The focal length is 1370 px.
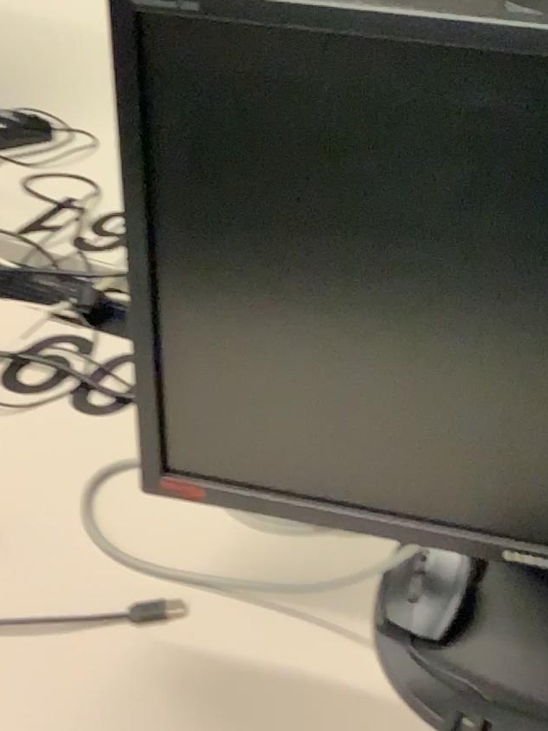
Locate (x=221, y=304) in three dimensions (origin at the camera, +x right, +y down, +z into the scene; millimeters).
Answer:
(-34, -39, 879)

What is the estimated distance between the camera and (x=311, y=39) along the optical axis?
0.76m

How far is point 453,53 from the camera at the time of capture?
0.74 m

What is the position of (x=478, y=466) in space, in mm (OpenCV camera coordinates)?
(130, 64, 872)

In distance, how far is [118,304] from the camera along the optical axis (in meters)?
1.40

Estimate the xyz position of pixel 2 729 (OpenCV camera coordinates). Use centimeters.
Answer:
(-18, 24, 95)

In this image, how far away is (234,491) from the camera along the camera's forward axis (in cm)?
109

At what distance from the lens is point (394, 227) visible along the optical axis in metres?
0.81

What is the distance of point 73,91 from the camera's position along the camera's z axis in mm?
1790

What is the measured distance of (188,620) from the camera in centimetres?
103

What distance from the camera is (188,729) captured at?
94 centimetres

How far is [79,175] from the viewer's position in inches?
62.9
